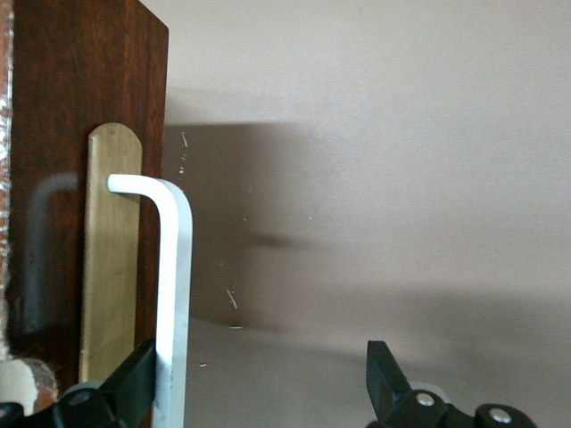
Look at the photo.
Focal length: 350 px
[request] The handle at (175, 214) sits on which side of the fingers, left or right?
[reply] Left.
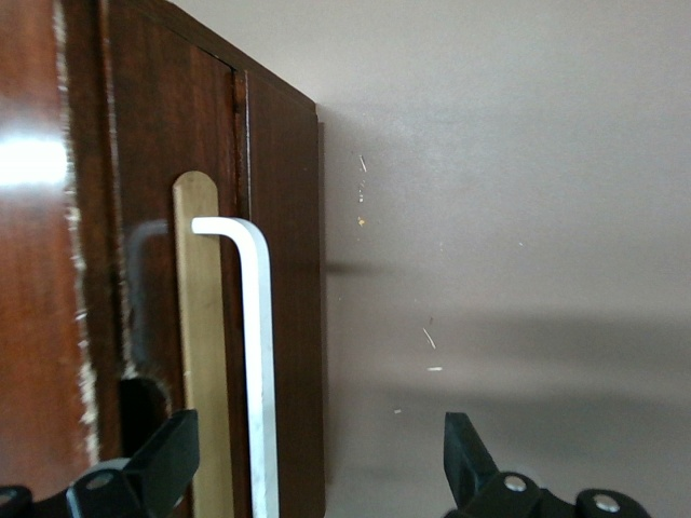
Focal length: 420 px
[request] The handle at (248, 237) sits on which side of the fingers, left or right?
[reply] Left.
